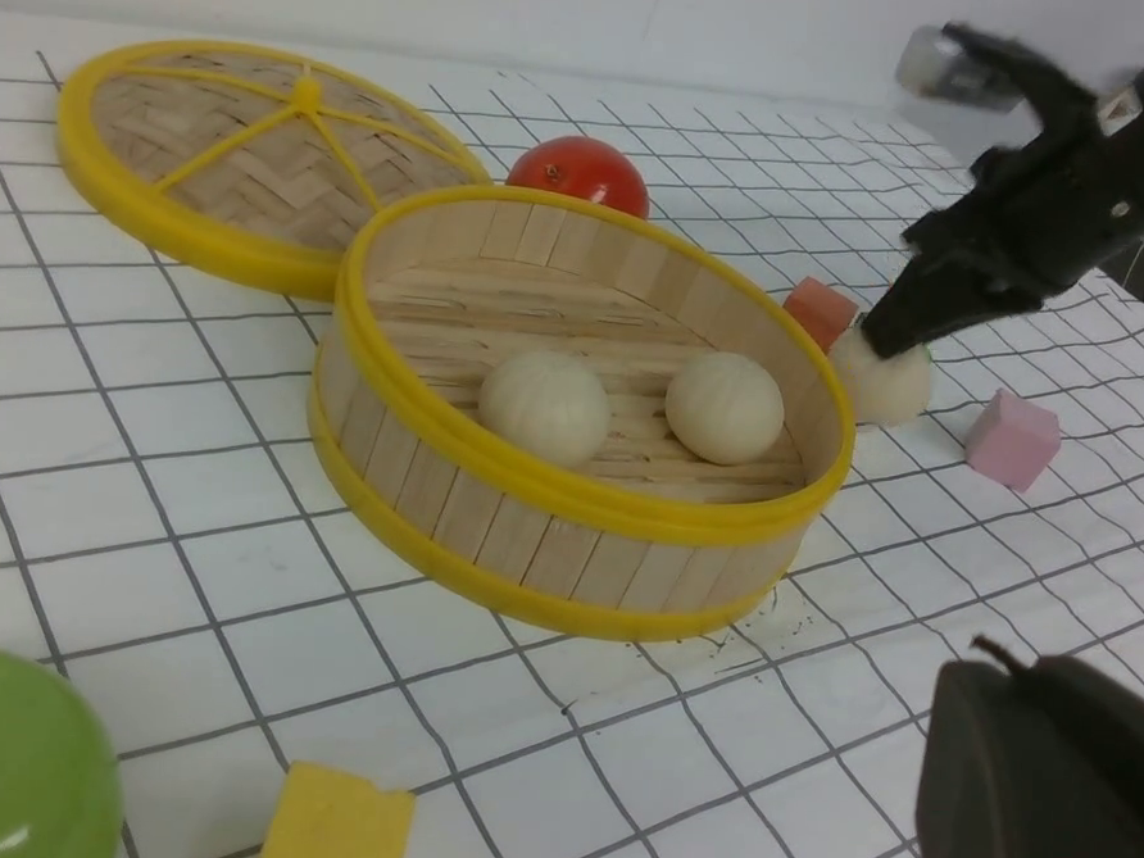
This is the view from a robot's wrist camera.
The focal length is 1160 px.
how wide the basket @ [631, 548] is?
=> 7.6 inches
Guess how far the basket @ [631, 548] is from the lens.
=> 16.0 inches
